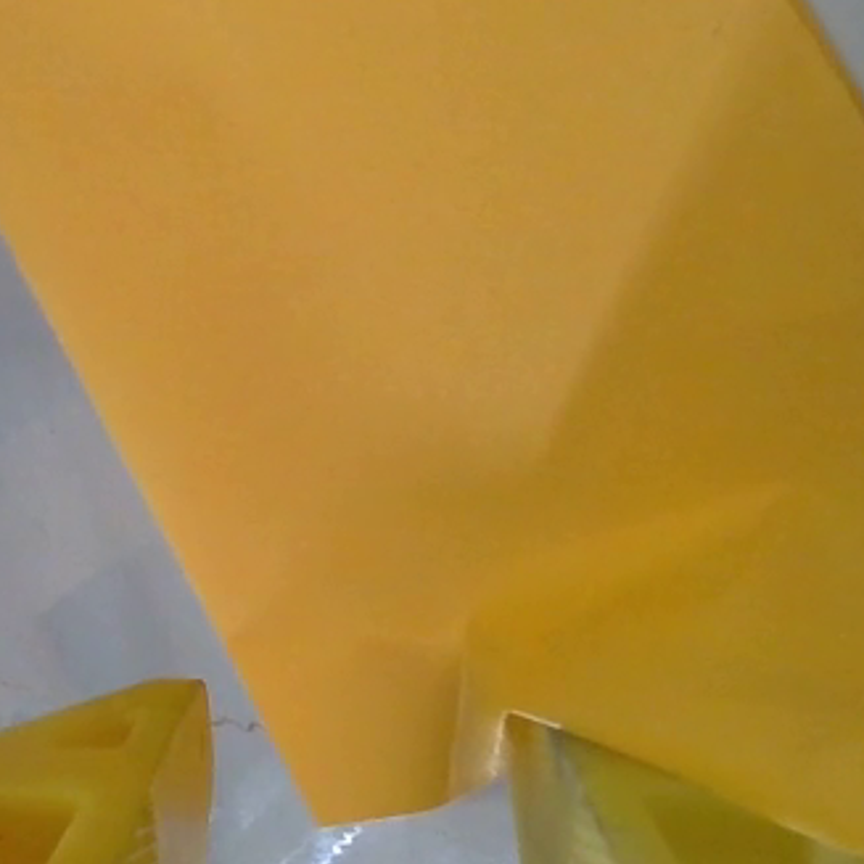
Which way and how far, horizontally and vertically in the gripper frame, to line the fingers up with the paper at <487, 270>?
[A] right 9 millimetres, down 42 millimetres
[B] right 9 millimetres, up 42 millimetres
[B] right 9 millimetres, up 42 millimetres
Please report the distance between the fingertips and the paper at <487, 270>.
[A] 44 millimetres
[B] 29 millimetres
[A] 44 millimetres
